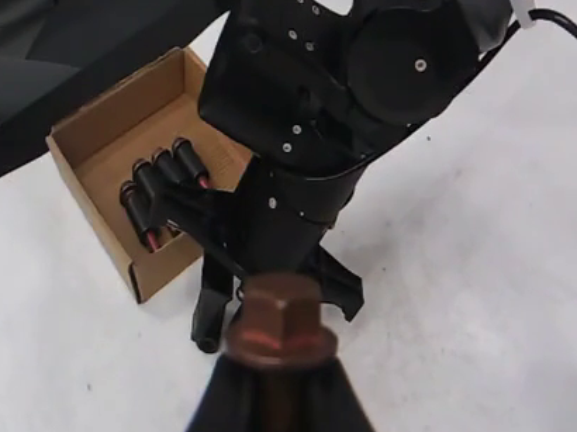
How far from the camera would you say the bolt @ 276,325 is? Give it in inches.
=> 3.9
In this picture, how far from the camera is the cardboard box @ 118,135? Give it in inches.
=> 22.3
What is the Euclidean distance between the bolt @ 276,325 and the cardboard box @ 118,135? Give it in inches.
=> 19.4
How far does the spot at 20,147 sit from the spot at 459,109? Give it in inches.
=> 14.5
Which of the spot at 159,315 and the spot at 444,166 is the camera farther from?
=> spot at 444,166
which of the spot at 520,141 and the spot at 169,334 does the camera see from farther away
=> spot at 520,141
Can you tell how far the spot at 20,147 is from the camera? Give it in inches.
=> 22.8
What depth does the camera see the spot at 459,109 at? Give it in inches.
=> 23.0
